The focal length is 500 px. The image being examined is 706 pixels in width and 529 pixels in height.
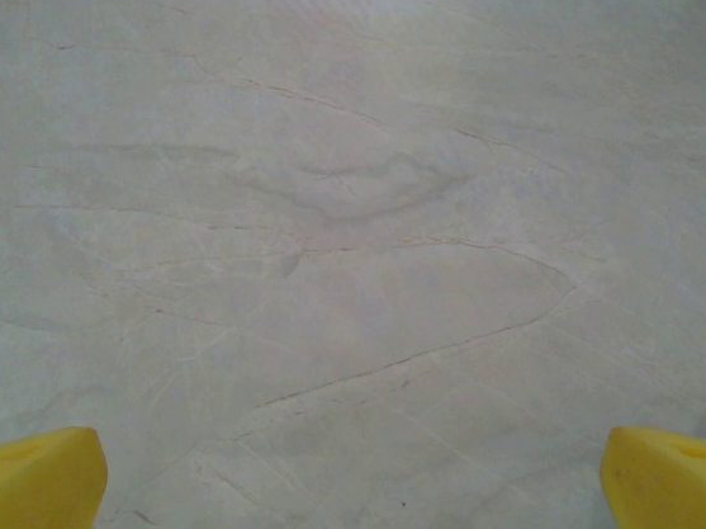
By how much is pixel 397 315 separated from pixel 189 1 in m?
0.226

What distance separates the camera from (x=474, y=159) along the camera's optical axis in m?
0.215

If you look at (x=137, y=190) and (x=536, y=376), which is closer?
(x=536, y=376)

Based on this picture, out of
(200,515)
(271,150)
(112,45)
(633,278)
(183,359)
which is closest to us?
(200,515)

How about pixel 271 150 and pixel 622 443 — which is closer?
pixel 622 443

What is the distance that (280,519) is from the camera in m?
0.131

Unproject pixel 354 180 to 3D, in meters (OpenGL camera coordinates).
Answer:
(0.001, 0.034, -0.203)

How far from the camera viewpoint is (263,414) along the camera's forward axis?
14.6 cm

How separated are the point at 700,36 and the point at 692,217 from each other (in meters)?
0.151

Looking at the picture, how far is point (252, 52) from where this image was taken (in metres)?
0.253

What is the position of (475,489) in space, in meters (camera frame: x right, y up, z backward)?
(0.034, -0.062, -0.137)

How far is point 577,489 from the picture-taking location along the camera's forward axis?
139mm

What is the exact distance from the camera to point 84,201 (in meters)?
0.191

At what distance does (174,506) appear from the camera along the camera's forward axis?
131 mm

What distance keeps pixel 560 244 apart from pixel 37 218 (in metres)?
0.198

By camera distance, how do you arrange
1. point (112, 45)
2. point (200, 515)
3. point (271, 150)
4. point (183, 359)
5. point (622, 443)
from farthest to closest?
point (112, 45), point (271, 150), point (183, 359), point (200, 515), point (622, 443)

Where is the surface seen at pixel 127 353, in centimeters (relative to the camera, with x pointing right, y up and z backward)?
(-7.1, -2.8, -15.5)

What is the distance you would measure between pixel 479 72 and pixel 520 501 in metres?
0.200

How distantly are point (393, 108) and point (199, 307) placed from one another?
0.130 m

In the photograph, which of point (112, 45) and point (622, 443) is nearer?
point (622, 443)

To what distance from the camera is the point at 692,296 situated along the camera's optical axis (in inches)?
7.04

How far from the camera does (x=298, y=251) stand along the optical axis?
18.2 cm

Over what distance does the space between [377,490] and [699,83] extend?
26.1 centimetres
